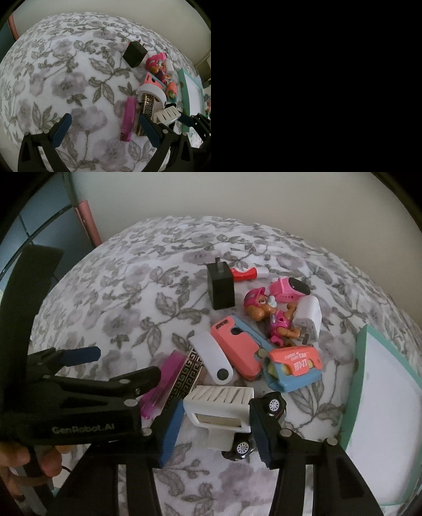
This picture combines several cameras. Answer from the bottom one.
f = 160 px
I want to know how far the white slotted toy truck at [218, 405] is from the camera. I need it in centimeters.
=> 11.1 centimetres, roughly.
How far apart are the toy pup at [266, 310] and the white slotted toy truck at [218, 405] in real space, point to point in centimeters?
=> Just about 12.4 centimetres.
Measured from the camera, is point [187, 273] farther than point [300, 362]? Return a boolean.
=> True
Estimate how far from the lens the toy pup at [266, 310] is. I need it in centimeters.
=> Close to 17.6 centimetres.
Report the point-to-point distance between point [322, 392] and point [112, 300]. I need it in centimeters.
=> Estimated: 36.1 centimetres.
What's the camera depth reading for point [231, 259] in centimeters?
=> Roughly 26.4 centimetres.
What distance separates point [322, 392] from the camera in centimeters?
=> Close to 15.7 centimetres.
